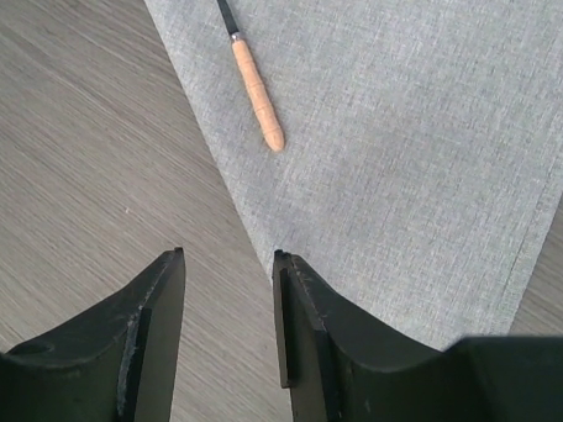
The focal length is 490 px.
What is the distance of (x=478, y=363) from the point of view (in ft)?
0.116

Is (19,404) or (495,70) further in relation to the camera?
(495,70)

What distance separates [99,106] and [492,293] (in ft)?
0.933

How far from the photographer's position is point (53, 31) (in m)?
0.342

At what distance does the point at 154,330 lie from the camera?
0.097 metres

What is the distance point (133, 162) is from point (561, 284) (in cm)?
27.6

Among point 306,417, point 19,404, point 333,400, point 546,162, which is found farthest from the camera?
point 546,162

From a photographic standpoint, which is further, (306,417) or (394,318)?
(394,318)

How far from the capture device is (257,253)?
0.318 meters

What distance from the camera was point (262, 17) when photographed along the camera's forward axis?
0.309 metres

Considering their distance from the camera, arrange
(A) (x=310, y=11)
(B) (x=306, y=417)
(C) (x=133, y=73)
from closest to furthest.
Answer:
(B) (x=306, y=417) → (A) (x=310, y=11) → (C) (x=133, y=73)

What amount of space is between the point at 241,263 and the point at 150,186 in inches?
3.29

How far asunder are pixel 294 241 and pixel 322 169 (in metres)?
0.049

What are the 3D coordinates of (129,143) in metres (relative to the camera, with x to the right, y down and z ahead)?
(-0.108, -0.048, 0.333)

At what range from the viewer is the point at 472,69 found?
0.289 meters

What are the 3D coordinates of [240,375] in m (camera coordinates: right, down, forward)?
(-0.028, 0.110, 0.323)

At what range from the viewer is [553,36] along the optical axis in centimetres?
28.1

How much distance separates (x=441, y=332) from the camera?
0.296 meters

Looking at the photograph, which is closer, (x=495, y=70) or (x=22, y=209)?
(x=495, y=70)

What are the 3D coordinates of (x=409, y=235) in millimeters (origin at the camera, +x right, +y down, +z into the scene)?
(76, 14, 298)

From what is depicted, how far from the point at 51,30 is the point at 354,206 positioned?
10.07 inches

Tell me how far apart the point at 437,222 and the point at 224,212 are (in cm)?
13.3

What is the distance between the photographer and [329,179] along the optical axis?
30.6 cm
